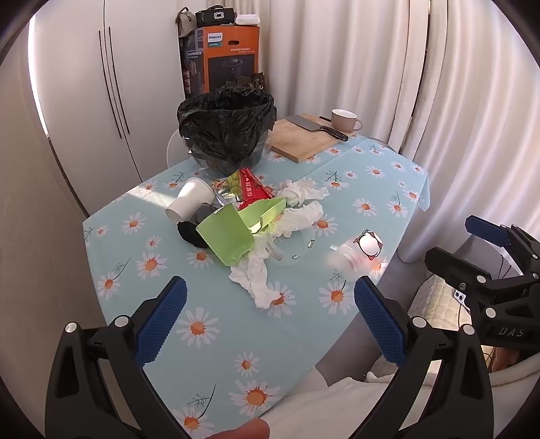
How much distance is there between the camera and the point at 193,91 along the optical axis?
1.171 meters

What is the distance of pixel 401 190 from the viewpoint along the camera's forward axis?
51.3cm

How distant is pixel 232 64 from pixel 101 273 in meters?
1.343

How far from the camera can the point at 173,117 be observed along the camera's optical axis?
4.137 ft

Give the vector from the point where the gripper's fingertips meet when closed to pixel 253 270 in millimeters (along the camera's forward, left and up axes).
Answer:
(205, 26, -49)

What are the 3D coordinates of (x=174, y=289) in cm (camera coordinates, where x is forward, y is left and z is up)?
(9.9, 5.1, -3.8)

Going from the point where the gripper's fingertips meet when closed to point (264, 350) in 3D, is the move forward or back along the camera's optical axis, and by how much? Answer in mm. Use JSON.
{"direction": "forward", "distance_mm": 124}

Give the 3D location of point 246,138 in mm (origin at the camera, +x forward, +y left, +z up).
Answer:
(412, 48, 170)

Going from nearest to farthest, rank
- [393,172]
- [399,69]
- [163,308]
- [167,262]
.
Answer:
[163,308], [167,262], [393,172], [399,69]

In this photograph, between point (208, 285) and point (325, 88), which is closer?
point (208, 285)

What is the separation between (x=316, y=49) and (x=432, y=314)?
1.422 metres

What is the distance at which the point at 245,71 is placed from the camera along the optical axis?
3.813 ft

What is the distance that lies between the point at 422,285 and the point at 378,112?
92.0cm

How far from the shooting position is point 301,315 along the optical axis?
293 millimetres

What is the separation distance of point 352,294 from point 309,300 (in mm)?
75

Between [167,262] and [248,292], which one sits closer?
[248,292]

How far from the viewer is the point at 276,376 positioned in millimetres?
227

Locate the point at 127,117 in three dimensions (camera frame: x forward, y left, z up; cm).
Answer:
(100.0, 92.1, 66.5)

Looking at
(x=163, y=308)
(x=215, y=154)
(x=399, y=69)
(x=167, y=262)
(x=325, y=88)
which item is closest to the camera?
(x=163, y=308)

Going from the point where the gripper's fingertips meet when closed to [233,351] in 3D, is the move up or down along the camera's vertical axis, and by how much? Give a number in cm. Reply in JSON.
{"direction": "down", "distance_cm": 15.4}

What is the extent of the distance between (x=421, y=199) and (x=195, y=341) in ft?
2.988

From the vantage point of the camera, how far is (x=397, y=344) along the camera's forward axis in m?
0.062

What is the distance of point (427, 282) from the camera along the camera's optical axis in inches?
30.86

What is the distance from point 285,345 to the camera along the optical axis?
26.0 cm

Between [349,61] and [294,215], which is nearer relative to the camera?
[294,215]

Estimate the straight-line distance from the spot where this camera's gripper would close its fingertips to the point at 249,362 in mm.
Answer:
201

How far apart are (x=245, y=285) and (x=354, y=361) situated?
0.881 meters
